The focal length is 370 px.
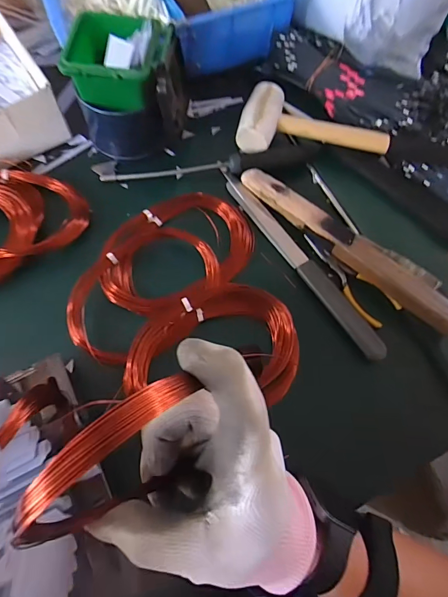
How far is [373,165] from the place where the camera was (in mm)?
456

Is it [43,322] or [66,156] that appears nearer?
[43,322]

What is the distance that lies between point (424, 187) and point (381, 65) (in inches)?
6.37

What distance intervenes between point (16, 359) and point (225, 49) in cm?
45.1

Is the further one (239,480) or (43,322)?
(43,322)

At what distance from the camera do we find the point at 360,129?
44.1 centimetres

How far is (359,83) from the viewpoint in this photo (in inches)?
17.20

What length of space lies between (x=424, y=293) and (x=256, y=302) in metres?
0.168

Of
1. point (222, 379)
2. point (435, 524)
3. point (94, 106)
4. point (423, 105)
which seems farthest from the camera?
point (435, 524)

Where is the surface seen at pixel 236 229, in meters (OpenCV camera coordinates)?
(0.014, -0.078, 0.406)

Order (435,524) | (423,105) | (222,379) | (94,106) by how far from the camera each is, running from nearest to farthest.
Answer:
1. (222,379)
2. (94,106)
3. (423,105)
4. (435,524)

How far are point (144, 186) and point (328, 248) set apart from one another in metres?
0.224

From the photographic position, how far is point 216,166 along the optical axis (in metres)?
0.439

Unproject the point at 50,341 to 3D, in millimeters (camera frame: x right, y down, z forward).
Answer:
(-180, 44, 380)

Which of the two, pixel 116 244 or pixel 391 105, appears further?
pixel 391 105

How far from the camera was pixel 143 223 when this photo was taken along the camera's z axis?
1.324 feet

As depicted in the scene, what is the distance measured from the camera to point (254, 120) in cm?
41.2

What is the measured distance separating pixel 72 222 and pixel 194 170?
0.154m

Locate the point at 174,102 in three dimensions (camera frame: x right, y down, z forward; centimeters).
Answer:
(-5.9, -23.3, 42.2)

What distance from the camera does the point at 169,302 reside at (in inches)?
14.83

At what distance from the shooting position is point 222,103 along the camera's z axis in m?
0.479

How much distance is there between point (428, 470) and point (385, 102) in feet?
1.863

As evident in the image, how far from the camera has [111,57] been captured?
12.41 inches
